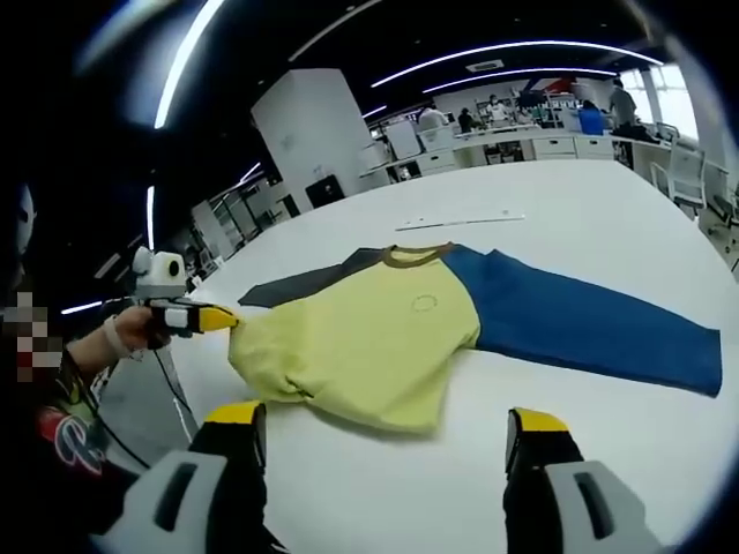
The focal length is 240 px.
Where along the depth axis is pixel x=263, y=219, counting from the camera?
Roughly 501.6 cm
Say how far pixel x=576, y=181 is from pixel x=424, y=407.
Roughly 69.1 cm
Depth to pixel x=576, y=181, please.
Roughly 45.1 cm
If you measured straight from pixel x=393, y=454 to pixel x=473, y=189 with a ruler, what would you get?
Roughly 68.7 cm
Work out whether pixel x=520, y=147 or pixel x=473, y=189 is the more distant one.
Pixel x=520, y=147
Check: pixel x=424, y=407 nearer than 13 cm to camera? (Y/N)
N
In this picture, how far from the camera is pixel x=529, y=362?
Roughly 18.4 cm
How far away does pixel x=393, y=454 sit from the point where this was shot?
Roughly 16.8 cm
